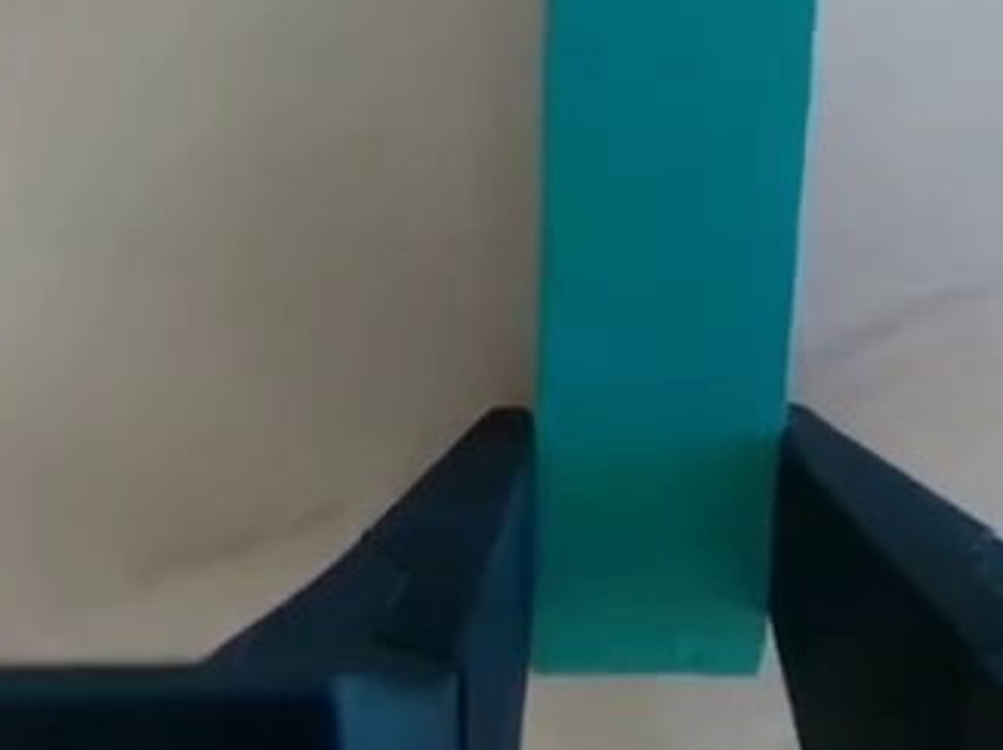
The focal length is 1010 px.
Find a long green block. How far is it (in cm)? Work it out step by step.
Pixel: (677, 1)
Edges: (542, 295), (792, 309)
Apparent size = √((792 - 542)² + (309 - 295)²) = 250 px
Real size ≈ 2.2 cm
Distance = focal length × real size / apparent size = 1010 × 2.2 / 250 = 8.9 cm
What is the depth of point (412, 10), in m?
0.096
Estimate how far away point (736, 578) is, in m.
0.093
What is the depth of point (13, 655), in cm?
10.5
